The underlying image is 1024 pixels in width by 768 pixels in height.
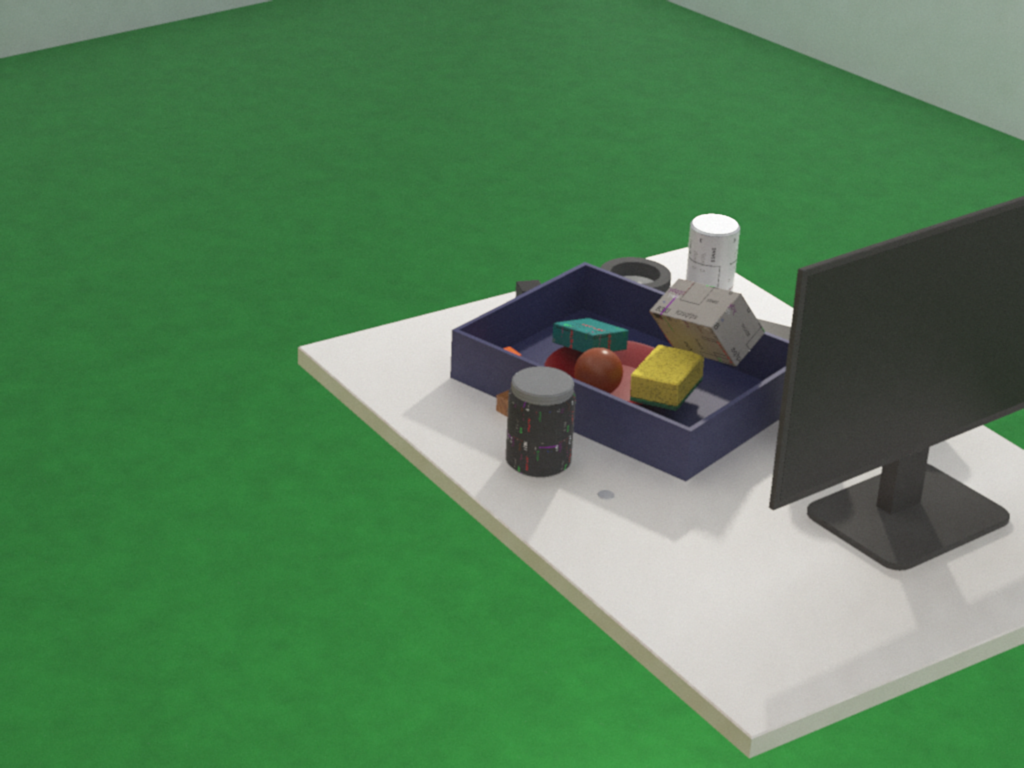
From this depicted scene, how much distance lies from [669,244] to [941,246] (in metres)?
2.80

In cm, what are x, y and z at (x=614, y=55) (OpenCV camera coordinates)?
(31.6, -101.2, 640.0)

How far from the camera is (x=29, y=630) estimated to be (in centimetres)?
367.5

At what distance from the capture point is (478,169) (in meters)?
5.57

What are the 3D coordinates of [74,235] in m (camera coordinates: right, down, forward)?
(-1.075, -0.365, 5.103)

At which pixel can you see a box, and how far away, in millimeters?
(707,321), 2752 millimeters

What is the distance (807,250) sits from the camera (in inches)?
205.29

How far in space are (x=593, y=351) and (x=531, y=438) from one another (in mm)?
234

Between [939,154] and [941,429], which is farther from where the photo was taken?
[939,154]

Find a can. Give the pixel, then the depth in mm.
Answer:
[713, 251], 3091 mm

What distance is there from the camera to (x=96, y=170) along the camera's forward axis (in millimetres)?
5456

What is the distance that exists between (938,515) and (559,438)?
485 millimetres

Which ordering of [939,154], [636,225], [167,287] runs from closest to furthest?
[167,287]
[636,225]
[939,154]

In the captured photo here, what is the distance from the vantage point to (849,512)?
2.60m

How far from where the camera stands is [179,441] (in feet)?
13.99

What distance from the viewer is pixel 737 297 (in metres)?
2.76

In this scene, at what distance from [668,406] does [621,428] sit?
0.317 feet

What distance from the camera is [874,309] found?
7.829ft

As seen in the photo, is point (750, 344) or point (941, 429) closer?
point (941, 429)
